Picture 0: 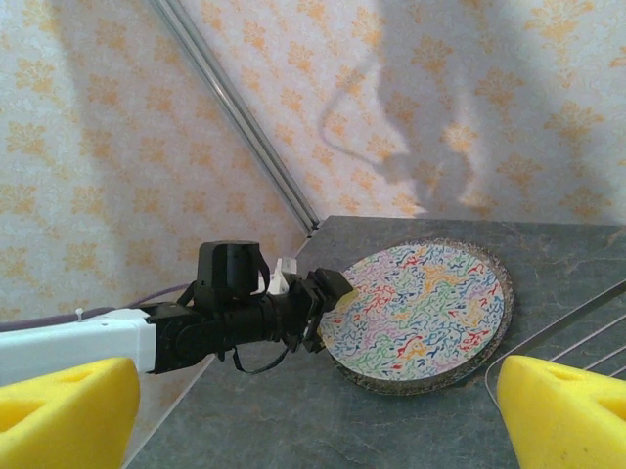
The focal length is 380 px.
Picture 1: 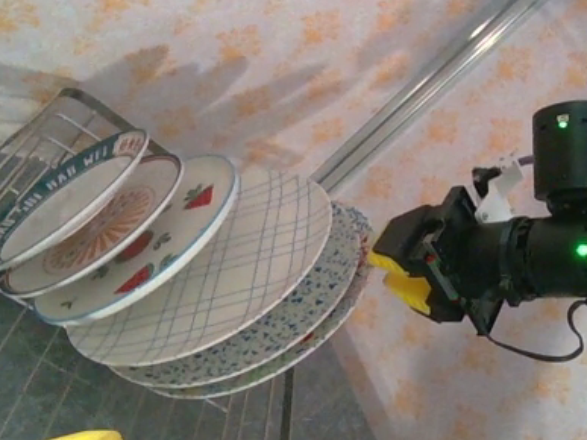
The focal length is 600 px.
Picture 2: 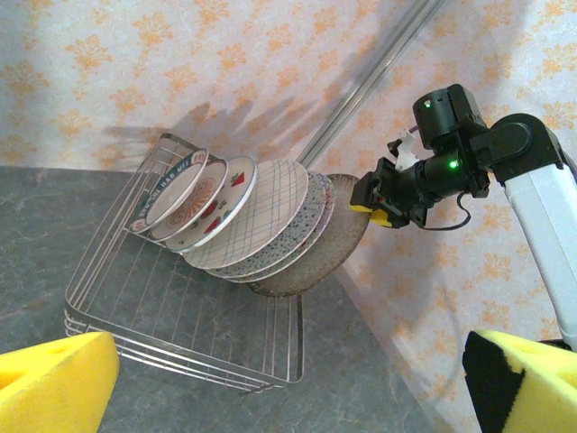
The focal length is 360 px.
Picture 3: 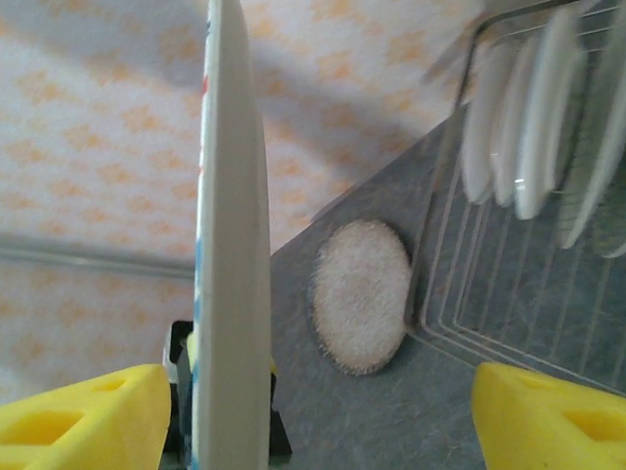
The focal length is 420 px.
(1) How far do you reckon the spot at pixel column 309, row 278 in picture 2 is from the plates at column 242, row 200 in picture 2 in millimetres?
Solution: Straight line: 155 millimetres.
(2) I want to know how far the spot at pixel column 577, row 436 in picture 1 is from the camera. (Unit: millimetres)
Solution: Maybe 646 millimetres.
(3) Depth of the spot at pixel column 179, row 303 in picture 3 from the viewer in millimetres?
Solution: The spot at pixel column 179, row 303 in picture 3 sits about 975 millimetres away.
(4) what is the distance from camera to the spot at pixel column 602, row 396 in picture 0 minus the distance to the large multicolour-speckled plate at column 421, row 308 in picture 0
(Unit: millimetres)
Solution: -457 millimetres.
